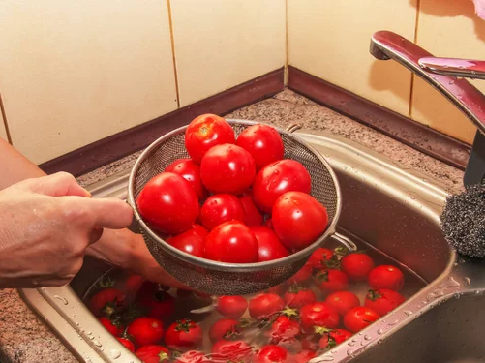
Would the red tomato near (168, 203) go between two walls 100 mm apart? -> yes
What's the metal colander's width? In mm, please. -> 197 mm
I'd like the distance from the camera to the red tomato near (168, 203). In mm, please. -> 970 mm
